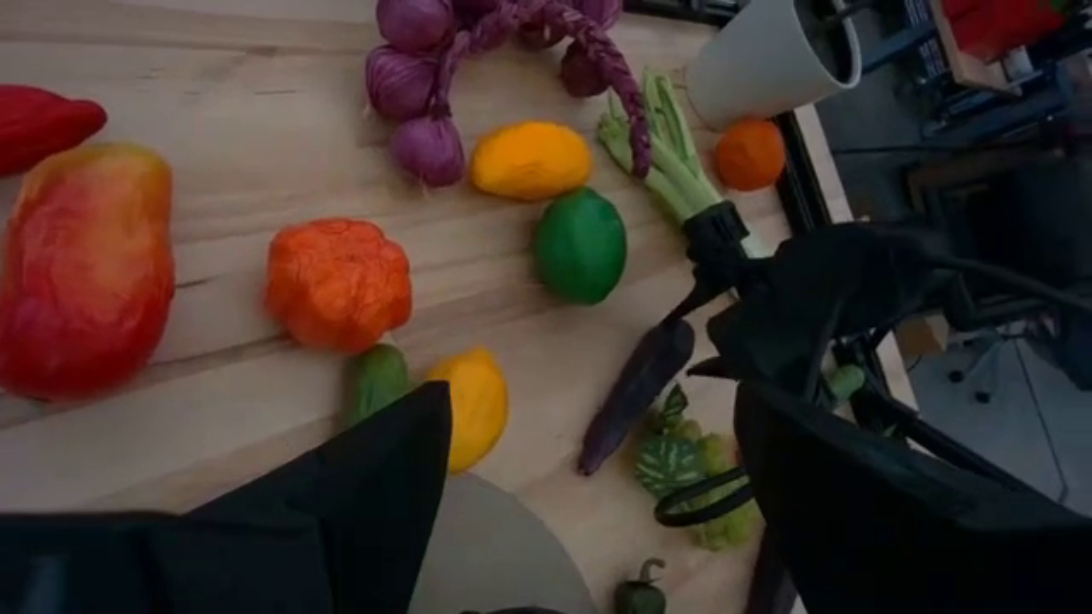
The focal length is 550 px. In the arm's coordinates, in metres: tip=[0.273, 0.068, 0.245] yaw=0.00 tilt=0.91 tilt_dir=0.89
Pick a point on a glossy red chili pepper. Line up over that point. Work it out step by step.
Glossy red chili pepper: pixel (46, 121)
Going straight down, the gripper lands at: (277, 459)
Gap right in the picture ≈ -0.125 m
Gap up in the picture ≈ 0.142 m
Picture right, in the arm's axes = (cos(yaw), sin(yaw)) = (cos(0.00), sin(0.00)) = (1.000, 0.000)
Picture up, in the arm's axes = (-sin(yaw), cos(yaw)) = (0.000, 1.000)
Move = gap right · picture right + gap up · picture up = -0.125 · (1.000, 0.000) + 0.142 · (0.000, 1.000) = (-0.125, 0.142) m
Target = tip + move = (0.273, 0.068) + (-0.125, 0.142) = (0.148, 0.210) m
Distance to move = √((-0.125)² + 0.142²) = 0.189 m
Lined up to begin with (within 0.02 m)? 0.189 ≥ 0.02, so no
